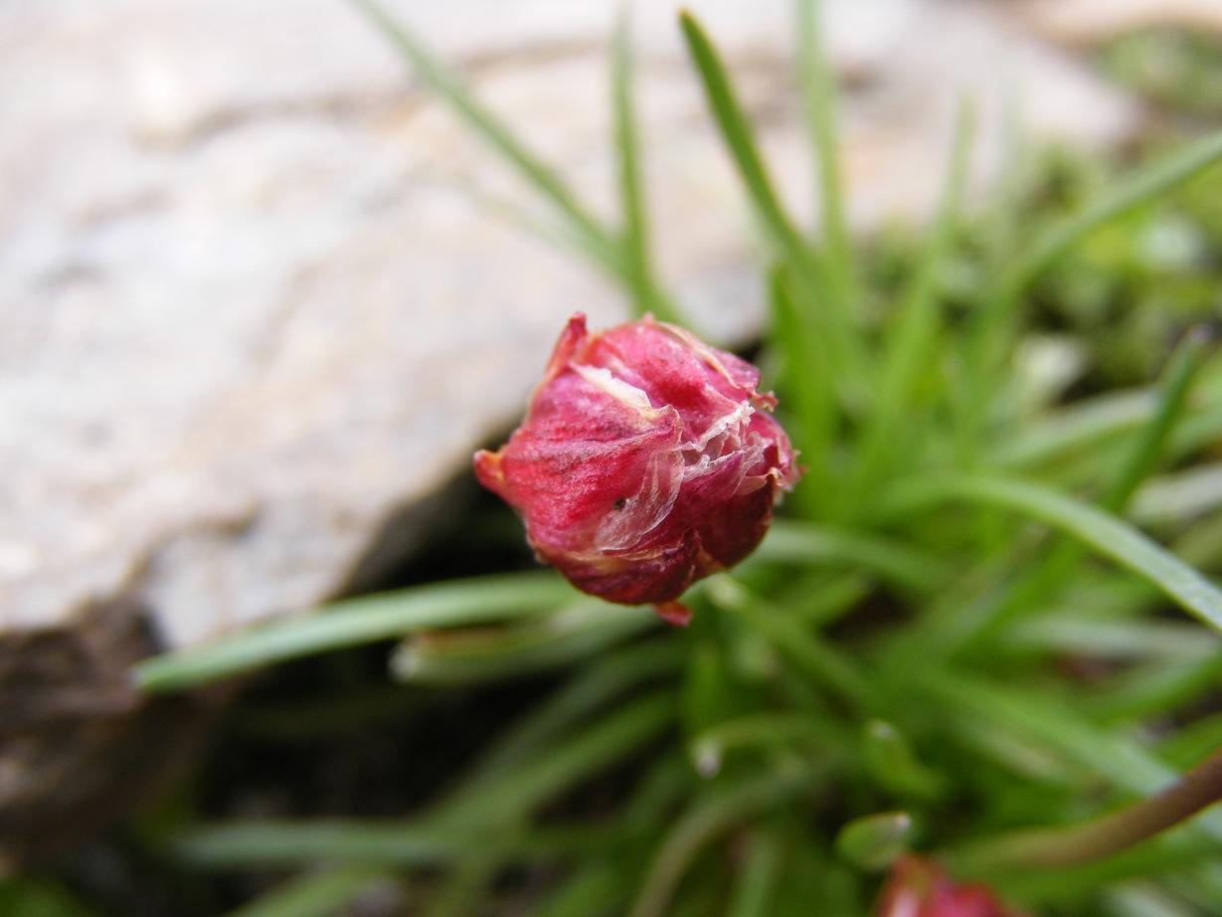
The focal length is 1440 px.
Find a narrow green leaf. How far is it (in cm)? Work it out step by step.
Pixel: (356, 628)
Opposite edges: (132, 675), (565, 584)
Span in pixels = √((565 - 132)² + (675 - 584)²) = 442 px
Actual span ≈ 2.5 cm
Distance = focal length × actual span / span in pixels = 1440 × 2.5 / 442 = 8.1 cm
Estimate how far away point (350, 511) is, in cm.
9.0
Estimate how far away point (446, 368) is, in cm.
9.8
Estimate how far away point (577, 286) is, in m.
0.107
